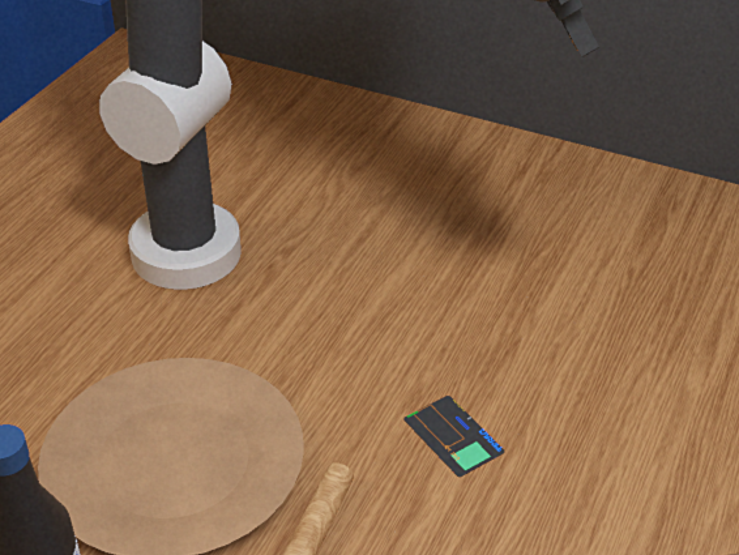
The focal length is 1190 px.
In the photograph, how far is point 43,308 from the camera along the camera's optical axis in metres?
1.216

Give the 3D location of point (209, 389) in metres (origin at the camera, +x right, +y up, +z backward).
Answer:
(-0.151, -0.106, -1.116)

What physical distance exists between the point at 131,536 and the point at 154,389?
171 millimetres

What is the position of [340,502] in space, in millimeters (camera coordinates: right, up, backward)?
(-25, -191, -1009)

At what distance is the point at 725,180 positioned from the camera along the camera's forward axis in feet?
4.551

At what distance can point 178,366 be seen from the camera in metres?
1.134

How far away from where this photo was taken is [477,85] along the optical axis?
1.458 m

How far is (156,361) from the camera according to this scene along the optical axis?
3.734ft

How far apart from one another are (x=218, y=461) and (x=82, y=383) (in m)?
0.173

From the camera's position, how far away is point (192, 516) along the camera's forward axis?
3.311ft

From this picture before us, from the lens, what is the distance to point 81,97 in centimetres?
152.1

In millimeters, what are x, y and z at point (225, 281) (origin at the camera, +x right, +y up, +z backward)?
(-152, -4, -1249)

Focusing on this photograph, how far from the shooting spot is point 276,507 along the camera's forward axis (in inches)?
39.58

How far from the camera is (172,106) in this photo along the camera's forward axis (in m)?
1.094

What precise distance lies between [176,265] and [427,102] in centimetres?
44.8
